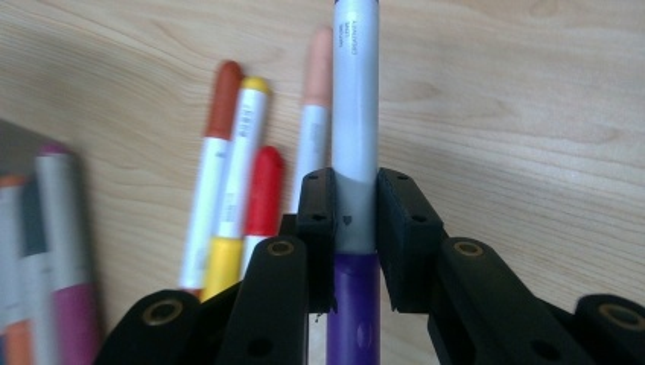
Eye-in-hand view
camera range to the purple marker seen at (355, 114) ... 4 inches.
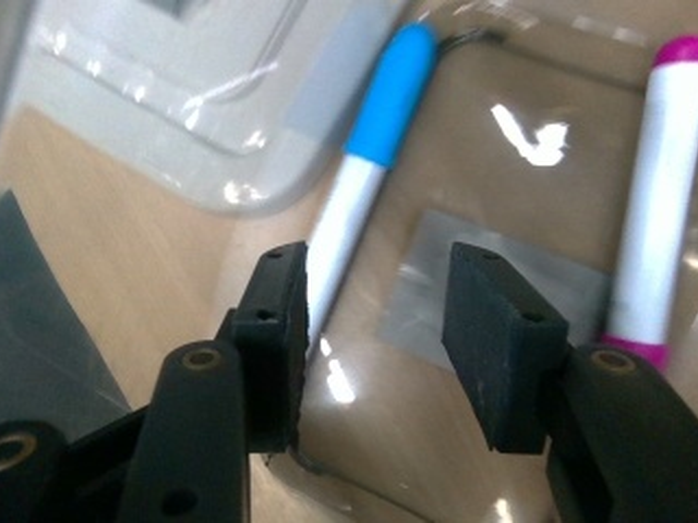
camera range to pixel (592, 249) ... 6 inches.
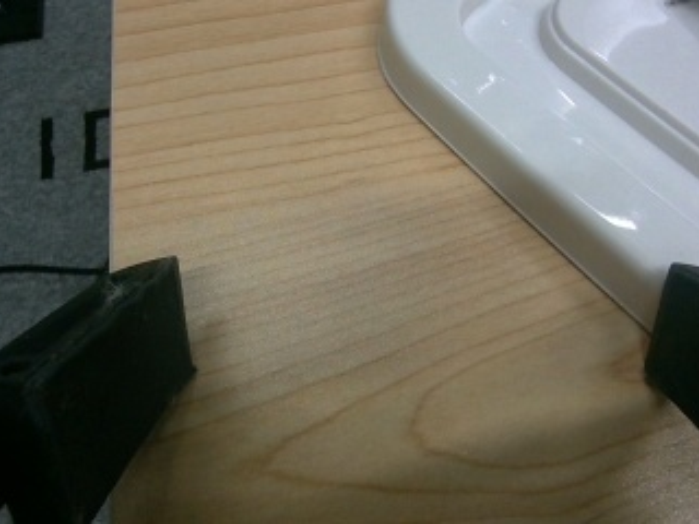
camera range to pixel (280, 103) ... 5 inches.
